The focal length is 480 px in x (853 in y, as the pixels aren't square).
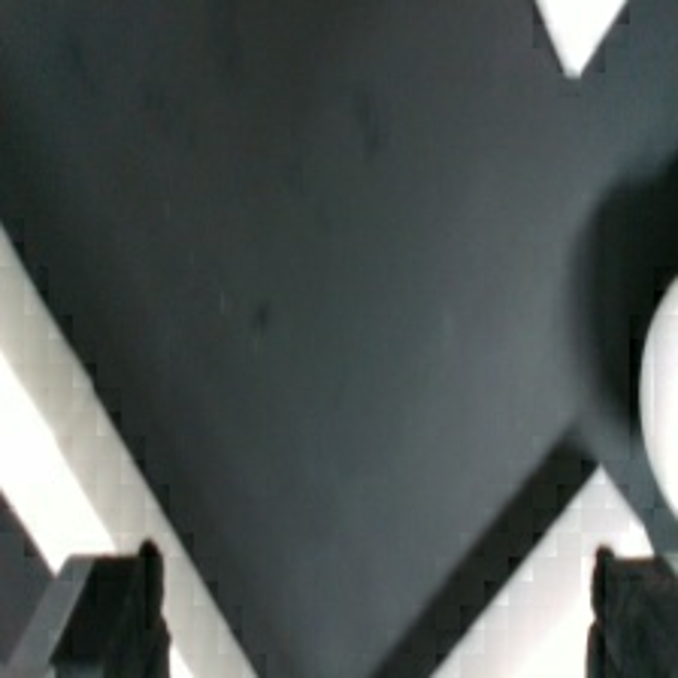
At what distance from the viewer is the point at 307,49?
178mm

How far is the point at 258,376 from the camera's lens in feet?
0.643

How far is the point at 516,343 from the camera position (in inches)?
7.81

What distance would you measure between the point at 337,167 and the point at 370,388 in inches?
2.08

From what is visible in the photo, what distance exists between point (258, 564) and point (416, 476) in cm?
7.2

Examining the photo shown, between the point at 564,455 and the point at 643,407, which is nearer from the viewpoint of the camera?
the point at 643,407

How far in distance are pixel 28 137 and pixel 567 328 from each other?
21.4 cm

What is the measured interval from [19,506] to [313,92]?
13.3 centimetres

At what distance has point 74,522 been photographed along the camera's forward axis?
6.68 inches

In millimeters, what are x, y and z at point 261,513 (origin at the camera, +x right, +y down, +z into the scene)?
(-35, 43, 205)

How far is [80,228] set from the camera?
0.184 metres

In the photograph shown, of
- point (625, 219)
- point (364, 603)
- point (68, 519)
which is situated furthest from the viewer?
point (364, 603)

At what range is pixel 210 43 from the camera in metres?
0.176

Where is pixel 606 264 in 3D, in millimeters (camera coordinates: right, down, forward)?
(107, -16, 195)

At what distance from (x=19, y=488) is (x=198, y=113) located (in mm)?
97

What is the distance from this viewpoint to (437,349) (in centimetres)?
19.7

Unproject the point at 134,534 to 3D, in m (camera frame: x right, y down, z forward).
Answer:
(-0.080, 0.043, 0.184)

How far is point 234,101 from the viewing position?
0.179 metres

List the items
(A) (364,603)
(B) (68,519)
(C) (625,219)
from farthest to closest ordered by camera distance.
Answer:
(A) (364,603) > (C) (625,219) > (B) (68,519)

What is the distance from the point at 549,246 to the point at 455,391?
49 mm

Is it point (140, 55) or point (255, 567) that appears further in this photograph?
point (255, 567)

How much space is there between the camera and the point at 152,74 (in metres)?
0.177
